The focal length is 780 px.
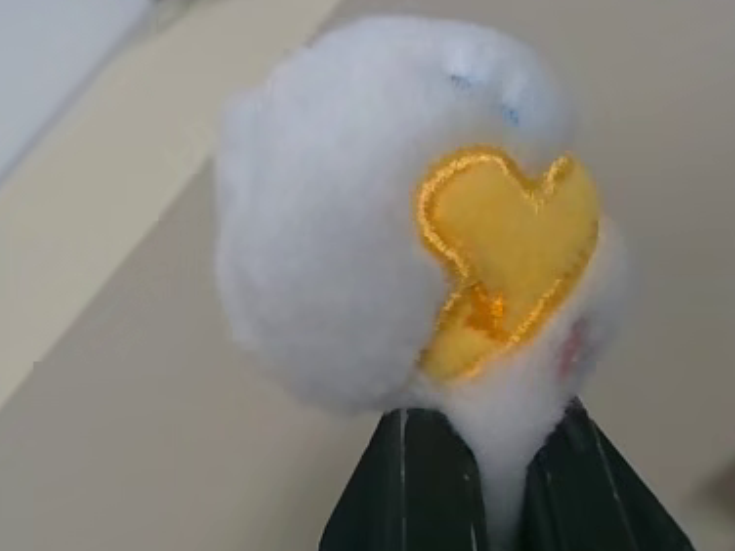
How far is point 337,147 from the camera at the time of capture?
3.06 inches

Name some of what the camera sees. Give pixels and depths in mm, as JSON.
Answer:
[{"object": "white plush ball", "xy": [409, 262], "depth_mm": 77}]

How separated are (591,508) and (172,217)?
0.351 m

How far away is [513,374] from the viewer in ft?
0.245

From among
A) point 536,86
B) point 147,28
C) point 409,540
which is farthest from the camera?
point 147,28

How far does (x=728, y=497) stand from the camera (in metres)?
0.160

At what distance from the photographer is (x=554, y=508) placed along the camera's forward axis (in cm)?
6.6

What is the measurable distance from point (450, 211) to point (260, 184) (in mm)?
20

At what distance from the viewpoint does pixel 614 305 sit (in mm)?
81

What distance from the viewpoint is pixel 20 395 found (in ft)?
1.239

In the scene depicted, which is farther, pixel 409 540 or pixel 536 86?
pixel 536 86

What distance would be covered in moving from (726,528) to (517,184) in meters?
0.117

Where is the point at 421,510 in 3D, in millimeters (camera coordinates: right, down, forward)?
(5, 20, 65)

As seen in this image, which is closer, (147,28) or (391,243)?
(391,243)

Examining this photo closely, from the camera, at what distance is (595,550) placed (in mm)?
63

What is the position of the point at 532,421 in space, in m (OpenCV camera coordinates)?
(0.016, 0.014, 0.073)

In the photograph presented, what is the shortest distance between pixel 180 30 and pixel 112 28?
0.174 feet

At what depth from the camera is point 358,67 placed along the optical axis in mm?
81
